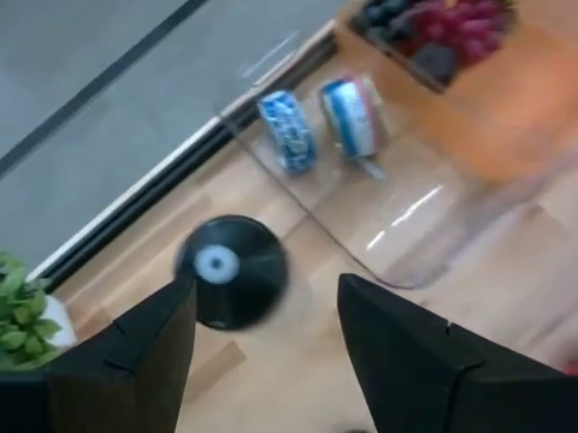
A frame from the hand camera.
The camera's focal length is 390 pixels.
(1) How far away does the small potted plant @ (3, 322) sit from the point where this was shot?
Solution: Looks like 13.5 inches.
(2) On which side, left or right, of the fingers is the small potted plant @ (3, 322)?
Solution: Left.
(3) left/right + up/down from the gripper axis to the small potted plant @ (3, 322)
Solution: Move the gripper 8.5 inches to the left and 5.8 inches down.
